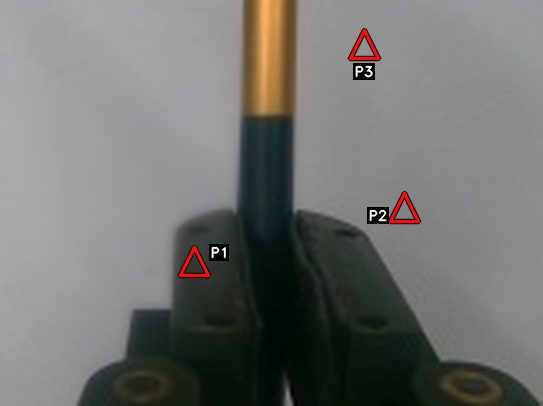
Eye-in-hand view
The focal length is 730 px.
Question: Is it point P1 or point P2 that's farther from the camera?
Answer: point P2

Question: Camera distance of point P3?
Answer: ~17.2 centimetres

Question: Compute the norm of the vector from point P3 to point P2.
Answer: ~4.0 centimetres

